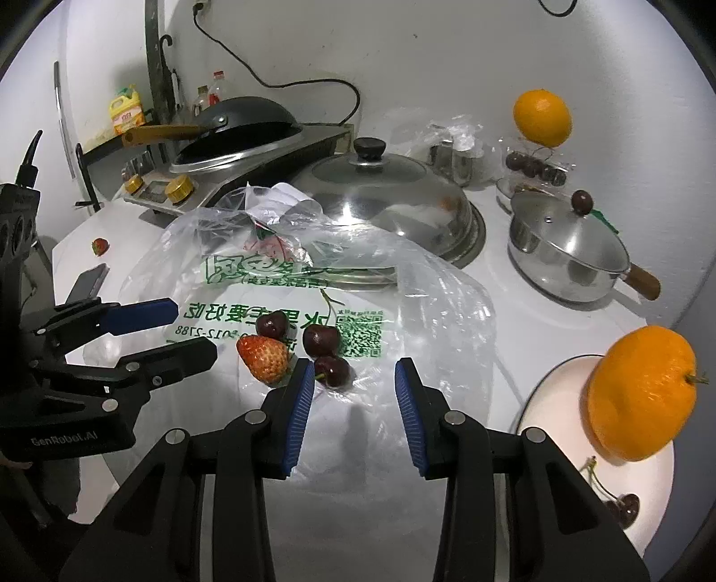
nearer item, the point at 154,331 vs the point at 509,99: the point at 154,331
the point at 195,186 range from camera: 30.8 cm
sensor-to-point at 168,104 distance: 72.1 cm
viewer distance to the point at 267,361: 17.7 cm
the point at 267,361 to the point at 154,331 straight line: 14.6 cm
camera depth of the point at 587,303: 23.9 cm
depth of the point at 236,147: 37.6 cm
